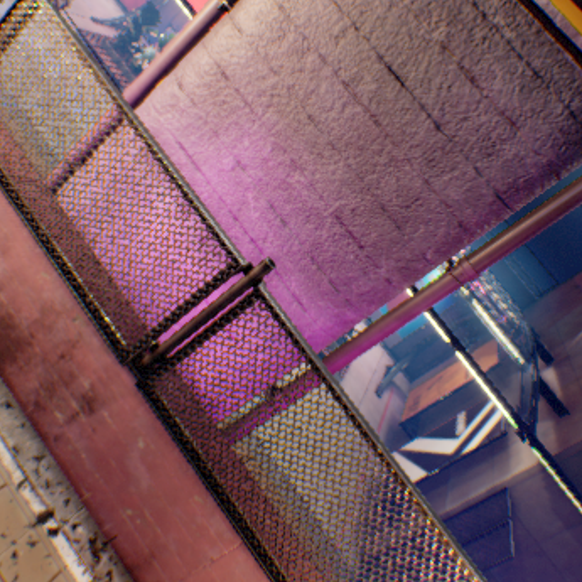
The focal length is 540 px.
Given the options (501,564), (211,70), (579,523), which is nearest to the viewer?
(211,70)

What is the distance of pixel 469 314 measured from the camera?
79.4 feet

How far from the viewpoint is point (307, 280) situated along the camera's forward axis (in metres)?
5.03

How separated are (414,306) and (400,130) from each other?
1931 mm

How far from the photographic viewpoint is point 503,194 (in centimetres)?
431

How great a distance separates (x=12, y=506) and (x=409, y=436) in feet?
61.9

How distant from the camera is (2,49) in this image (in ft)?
12.2

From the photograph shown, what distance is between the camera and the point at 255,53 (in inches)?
181

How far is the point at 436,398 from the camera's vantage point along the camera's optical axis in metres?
20.5

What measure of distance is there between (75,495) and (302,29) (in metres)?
4.10

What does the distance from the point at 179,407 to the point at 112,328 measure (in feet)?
2.55

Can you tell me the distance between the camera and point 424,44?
4137mm

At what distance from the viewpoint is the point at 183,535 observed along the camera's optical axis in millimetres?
4031

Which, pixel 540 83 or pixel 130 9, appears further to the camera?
pixel 130 9

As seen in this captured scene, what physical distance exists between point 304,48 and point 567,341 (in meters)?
17.7

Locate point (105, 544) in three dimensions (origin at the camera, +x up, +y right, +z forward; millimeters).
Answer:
(-1758, -1331, 4252)

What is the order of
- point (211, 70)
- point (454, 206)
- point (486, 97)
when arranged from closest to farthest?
point (486, 97)
point (454, 206)
point (211, 70)

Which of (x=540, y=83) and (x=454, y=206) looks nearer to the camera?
(x=540, y=83)

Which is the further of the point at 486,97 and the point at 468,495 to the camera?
the point at 468,495

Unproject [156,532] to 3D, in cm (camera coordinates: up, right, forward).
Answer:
(-162, -94, 411)

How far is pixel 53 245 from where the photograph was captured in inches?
149

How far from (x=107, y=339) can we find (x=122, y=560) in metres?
1.66

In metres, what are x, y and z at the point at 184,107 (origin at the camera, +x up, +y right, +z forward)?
(1.79, -1.03, 4.98)
